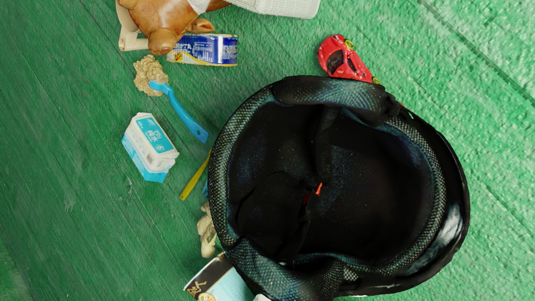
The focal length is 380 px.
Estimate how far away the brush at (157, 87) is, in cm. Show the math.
Edges: (144, 56), (204, 143)
Actual size across the view ≈ 20.4 cm
Apparent size = √((204 − 144)² + (143 − 56)²) = 106 px
Depth = focal length × actual size ÷ apparent size = 380 × 20.4 ÷ 106 = 73.1 cm
